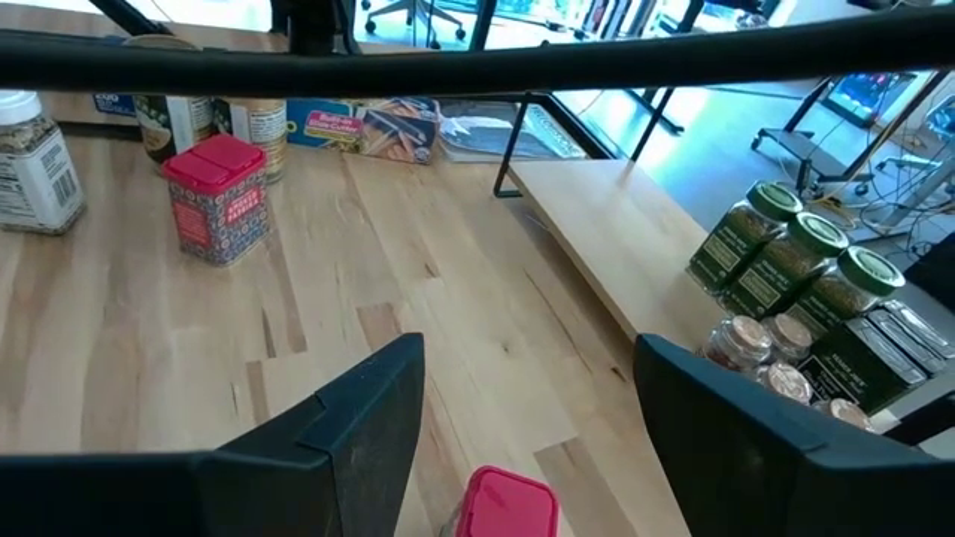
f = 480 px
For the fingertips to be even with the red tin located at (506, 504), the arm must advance 8 centimeters.
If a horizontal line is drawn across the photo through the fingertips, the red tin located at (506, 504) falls below it.
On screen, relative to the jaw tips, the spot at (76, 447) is lower.
